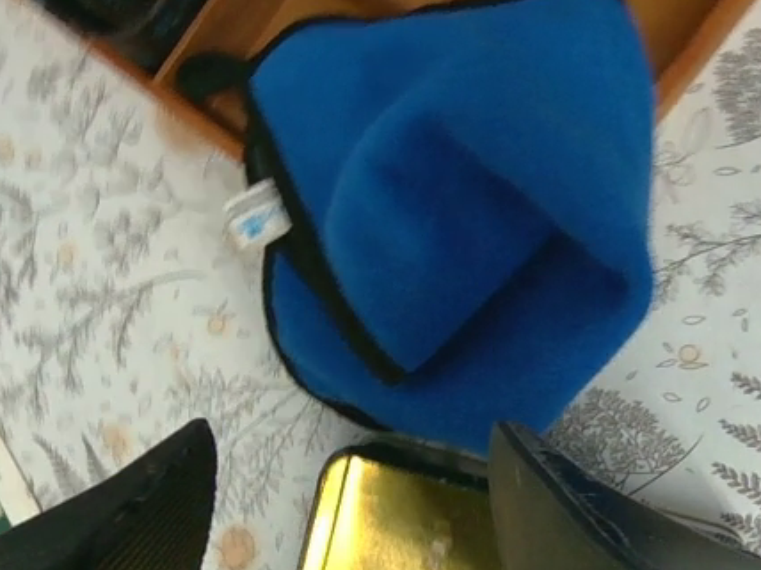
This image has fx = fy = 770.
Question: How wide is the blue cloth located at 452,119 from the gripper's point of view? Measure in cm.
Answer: 13.3 cm

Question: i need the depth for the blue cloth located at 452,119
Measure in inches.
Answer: 8.7 in

